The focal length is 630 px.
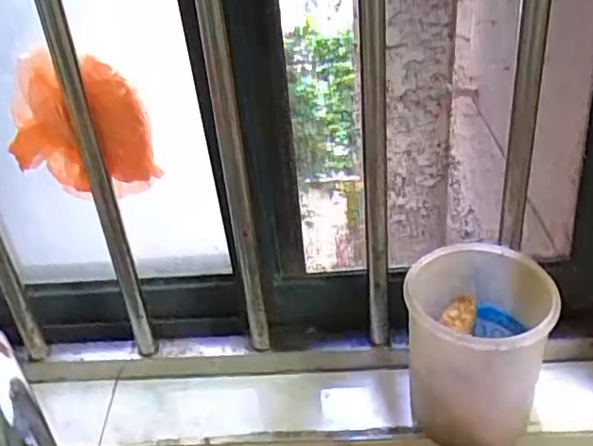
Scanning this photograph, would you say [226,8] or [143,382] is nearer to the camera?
[226,8]

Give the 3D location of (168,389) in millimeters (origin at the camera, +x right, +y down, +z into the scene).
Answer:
(-112, 146, 554)

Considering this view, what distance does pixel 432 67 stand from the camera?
1.512 ft

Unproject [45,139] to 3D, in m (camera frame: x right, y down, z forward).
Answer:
(-0.176, -0.059, 0.435)

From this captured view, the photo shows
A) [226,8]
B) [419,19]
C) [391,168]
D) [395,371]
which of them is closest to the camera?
[226,8]

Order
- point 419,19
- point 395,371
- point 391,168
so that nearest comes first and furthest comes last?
point 419,19 → point 391,168 → point 395,371

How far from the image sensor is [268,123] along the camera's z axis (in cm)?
46.5

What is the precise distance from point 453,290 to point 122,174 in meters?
0.268

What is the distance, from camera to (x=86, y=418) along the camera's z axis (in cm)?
53.1

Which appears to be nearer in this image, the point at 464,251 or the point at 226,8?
the point at 226,8

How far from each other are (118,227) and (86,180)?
0.047m

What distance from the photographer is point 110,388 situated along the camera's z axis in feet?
1.819

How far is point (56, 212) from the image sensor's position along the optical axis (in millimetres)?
563

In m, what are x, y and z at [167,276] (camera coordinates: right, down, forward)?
(-0.119, 0.049, 0.577)

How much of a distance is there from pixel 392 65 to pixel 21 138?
270 mm

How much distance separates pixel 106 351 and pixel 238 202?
0.663 ft

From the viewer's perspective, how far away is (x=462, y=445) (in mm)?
466

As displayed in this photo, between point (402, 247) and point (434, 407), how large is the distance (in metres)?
0.133

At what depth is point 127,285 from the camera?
0.527m

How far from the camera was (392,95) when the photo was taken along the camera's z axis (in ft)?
1.518

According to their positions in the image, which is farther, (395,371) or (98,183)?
(395,371)

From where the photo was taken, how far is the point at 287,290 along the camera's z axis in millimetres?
551
